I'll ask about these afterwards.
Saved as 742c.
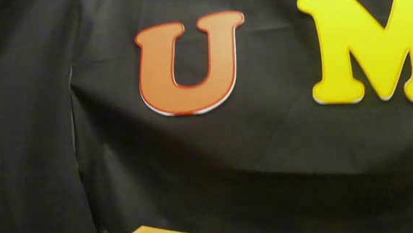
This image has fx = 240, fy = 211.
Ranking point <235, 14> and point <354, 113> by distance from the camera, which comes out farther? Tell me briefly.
Probably point <235, 14>.
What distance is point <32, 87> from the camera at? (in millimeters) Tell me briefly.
Maybe 583mm.
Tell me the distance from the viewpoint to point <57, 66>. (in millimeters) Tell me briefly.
Looks like 658mm.
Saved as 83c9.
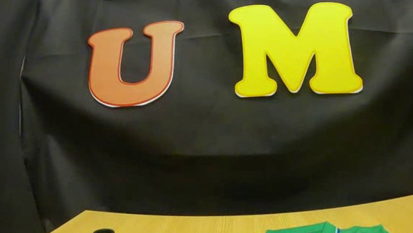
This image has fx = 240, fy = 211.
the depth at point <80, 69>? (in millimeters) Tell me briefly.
About 639mm from the camera.
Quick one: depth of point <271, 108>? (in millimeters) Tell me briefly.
574mm.
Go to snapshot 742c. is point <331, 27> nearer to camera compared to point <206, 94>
Yes
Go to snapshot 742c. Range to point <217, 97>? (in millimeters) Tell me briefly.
About 553mm.
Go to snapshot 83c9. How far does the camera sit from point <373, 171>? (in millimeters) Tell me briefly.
517mm from the camera.
